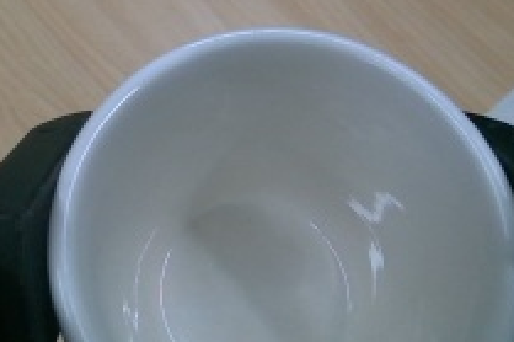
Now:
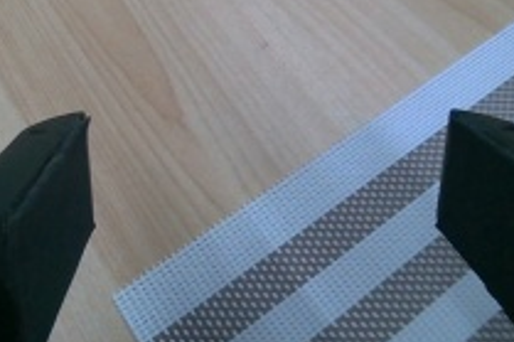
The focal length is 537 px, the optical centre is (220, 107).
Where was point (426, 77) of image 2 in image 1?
out of view
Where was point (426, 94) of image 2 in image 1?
out of view
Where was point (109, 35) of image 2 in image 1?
out of view
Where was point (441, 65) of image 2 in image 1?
out of view
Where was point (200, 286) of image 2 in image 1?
out of view
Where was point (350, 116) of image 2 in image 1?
out of view
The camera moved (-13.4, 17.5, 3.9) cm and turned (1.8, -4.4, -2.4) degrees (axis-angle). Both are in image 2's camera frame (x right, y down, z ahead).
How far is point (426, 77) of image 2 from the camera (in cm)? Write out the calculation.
Same point in image 1: out of view, so can't triangulate
Depth ≈ 17.1 cm
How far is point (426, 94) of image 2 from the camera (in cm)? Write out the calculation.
Same point in image 1: out of view, so can't triangulate
Depth ≈ 16.8 cm
